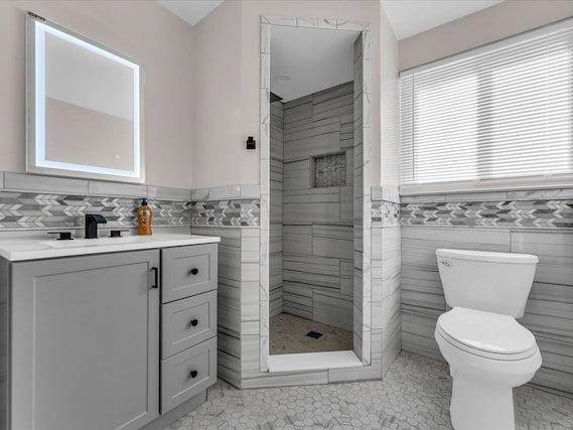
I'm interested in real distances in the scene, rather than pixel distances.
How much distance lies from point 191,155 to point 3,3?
3.73ft

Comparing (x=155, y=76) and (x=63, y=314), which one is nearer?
(x=63, y=314)

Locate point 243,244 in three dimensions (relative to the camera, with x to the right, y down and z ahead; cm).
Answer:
(-27, 18, 171)

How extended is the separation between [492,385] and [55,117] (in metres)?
2.44

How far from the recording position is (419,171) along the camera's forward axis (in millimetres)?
2190

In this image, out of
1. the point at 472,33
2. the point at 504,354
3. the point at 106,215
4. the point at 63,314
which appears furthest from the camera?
the point at 472,33

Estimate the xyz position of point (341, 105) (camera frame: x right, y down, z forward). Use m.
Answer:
(0.50, -1.01, 2.56)

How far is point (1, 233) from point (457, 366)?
85.3 inches

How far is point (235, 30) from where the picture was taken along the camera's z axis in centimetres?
176

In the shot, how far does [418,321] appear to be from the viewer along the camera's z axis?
2172 mm

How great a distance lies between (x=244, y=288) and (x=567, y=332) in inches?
76.9

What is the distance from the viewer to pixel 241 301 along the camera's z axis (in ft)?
5.60

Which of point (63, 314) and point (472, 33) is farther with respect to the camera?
point (472, 33)

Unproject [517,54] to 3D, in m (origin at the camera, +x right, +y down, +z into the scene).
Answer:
(1.49, -1.04, 1.87)

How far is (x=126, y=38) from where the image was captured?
1657mm

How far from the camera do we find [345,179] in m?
2.63

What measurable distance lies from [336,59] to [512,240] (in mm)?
1744

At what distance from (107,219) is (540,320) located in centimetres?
270

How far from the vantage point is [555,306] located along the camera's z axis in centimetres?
176

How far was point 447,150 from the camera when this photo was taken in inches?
82.4

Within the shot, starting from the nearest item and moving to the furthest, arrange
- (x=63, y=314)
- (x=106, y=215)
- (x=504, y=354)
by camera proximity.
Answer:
(x=63, y=314) < (x=504, y=354) < (x=106, y=215)

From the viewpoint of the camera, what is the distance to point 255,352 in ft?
5.60

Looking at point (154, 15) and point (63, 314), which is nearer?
point (63, 314)
